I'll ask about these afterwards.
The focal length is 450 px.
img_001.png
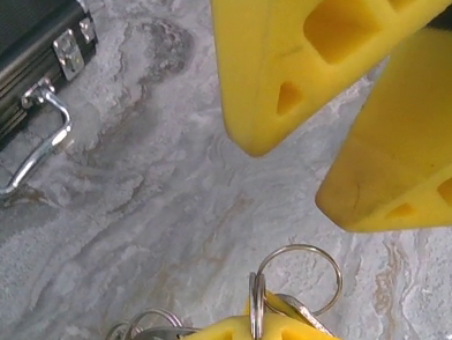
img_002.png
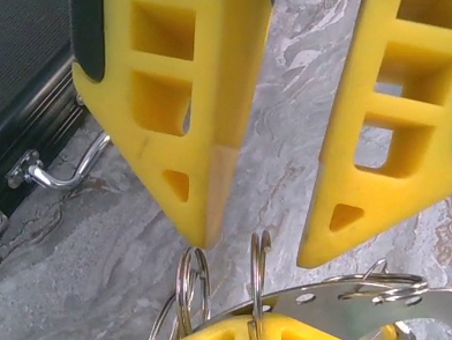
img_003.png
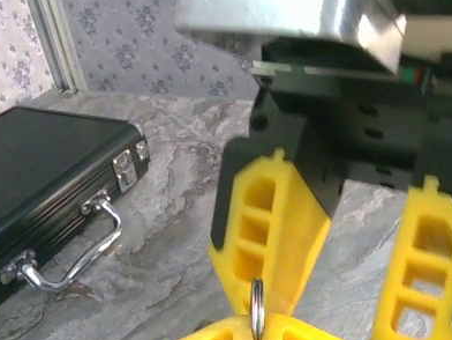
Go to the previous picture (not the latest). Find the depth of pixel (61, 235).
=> 346 mm
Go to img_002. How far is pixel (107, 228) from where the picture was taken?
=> 339 mm
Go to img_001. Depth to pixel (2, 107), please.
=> 364 mm
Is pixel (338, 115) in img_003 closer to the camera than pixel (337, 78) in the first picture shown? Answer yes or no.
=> no
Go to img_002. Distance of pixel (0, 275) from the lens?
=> 333 mm
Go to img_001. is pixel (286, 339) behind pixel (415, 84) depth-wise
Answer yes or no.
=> no
